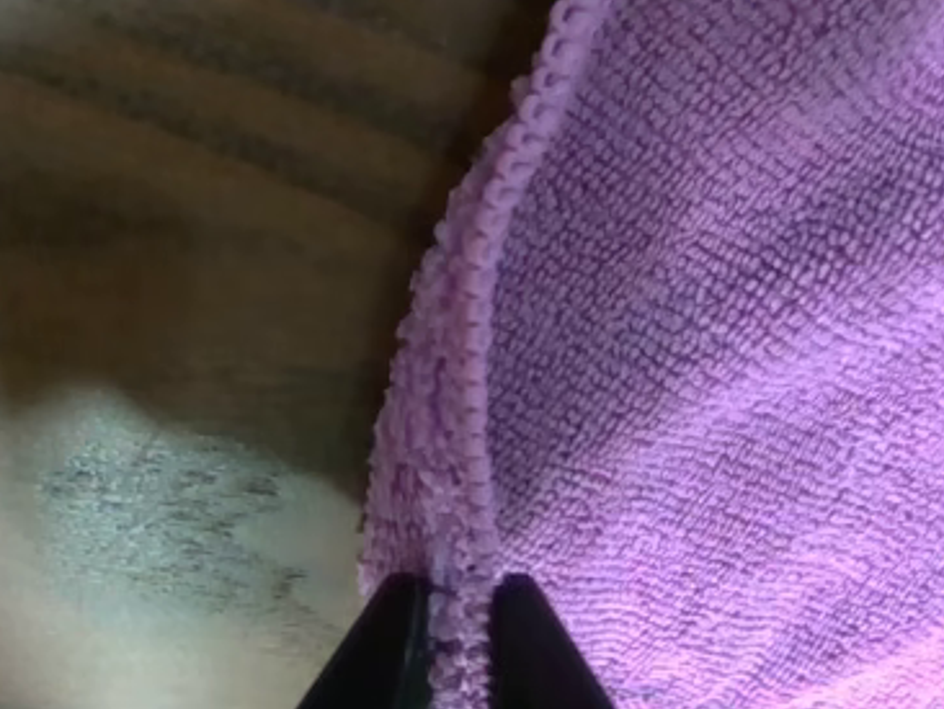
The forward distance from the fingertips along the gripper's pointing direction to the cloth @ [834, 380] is 0.023m.
